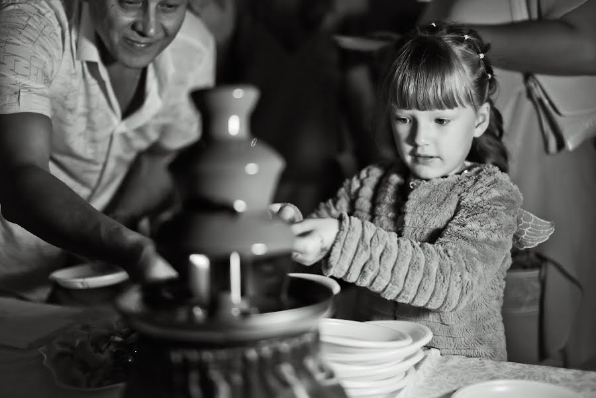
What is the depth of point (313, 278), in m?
1.208
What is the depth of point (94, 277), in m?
1.538
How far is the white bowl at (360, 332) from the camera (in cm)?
130.9
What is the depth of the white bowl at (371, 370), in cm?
124.5
